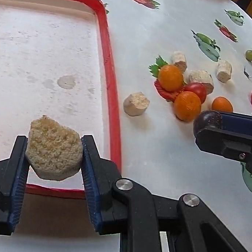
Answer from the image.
> the red tray seen at x=111, y=78 vs the dark plum seen at x=207, y=118, which is further away
red tray
> what is distance of pixel x=119, y=6 to the camera
In centimetres, please. Just the number.
38.9
> Camera distance of pixel x=157, y=71 in centimetres? Just the number.
31.8
> Report the depth value at pixel x=16, y=42. In centimetres, please. Just the number.
24.2
